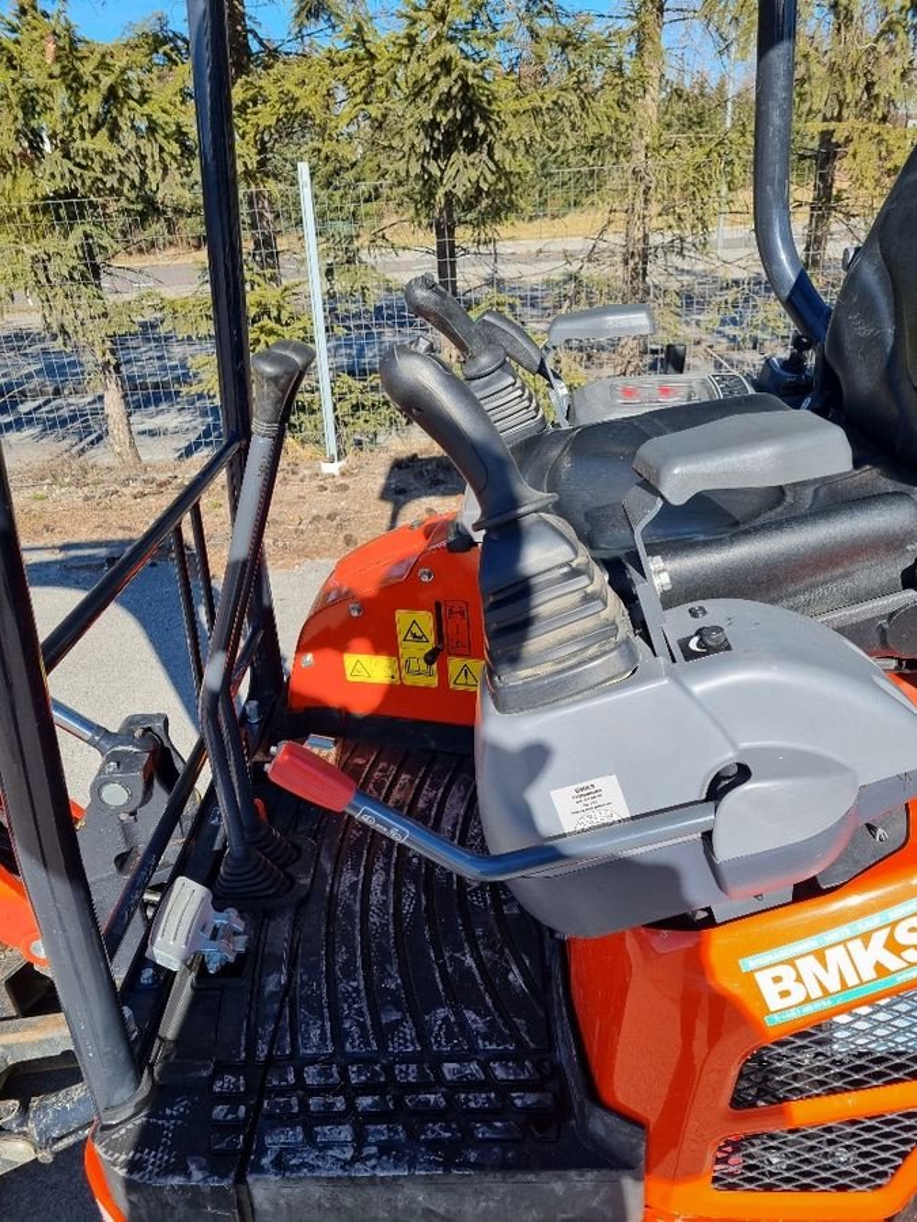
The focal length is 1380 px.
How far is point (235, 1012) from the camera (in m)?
1.344
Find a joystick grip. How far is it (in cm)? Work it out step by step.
Pixel: (461, 433)
Edge pixels: (390, 348), (526, 513)
Size in the image = √((526 - 390)² + (513 - 348)²) = 214 px
Real size ≈ 17.5 cm
Distance = focal length × real size / size in the image = 1380 × 17.5 / 214 = 112.9 cm
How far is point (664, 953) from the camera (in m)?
1.136
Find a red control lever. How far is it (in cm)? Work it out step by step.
Pixel: (311, 777)
Edge pixels: (275, 756), (352, 800)
Size in the image = √((352 - 275)² + (800 - 756)²) = 89 px
Real size ≈ 7.6 cm
Distance = focal length × real size / size in the image = 1380 × 7.6 / 89 = 117.8 cm
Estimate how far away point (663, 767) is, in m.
1.100
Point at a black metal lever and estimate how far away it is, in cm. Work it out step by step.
Pixel: (237, 589)
Edge pixels: (237, 899), (265, 349)
Size in the image = √((265 - 237)² + (899 - 349)²) = 551 px
Real size ≈ 55.9 cm
Distance = focal length × real size / size in the image = 1380 × 55.9 / 551 = 140.0 cm
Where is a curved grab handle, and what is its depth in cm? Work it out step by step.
Pixel: (466, 861)
Edge pixels: (275, 784), (711, 828)
Size in the image = √((711 - 275)² + (828 - 784)²) = 438 px
Real size ≈ 35.5 cm
Distance = focal length × real size / size in the image = 1380 × 35.5 / 438 = 111.8 cm
